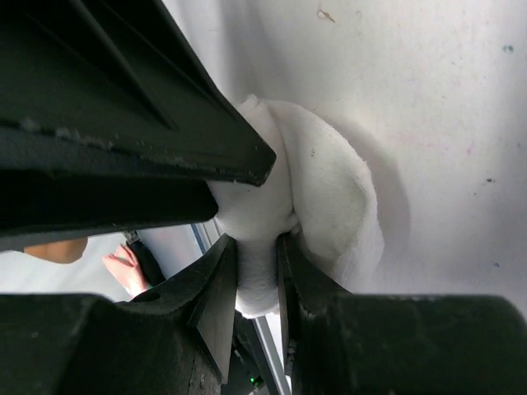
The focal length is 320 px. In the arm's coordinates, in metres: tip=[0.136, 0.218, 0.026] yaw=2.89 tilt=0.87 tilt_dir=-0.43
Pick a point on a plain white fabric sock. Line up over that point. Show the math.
Plain white fabric sock: at (319, 185)
Where the gripper would land: (289, 216)
Offset right in the picture ≈ 0.024 m
Offset up in the picture ≈ 0.040 m
Picture right, in the arm's axes = (cos(yaw), sin(yaw)) = (cos(2.89), sin(2.89)) = (-0.969, 0.249)
Picture up, in the arm's axes = (-sin(yaw), cos(yaw)) = (-0.249, -0.969)
Move = offset right * picture right + offset up * picture up = 0.024 * (-0.969, 0.249) + 0.040 * (-0.249, -0.969) = (-0.033, -0.033) m
New position = tip + move = (0.136, 0.218) + (-0.033, -0.033) = (0.103, 0.185) m
Distance to move = sqrt((-0.033)^2 + (-0.033)^2) = 0.047 m
Lined up before the move (within 0.02 m)? 0.047 >= 0.02, so no
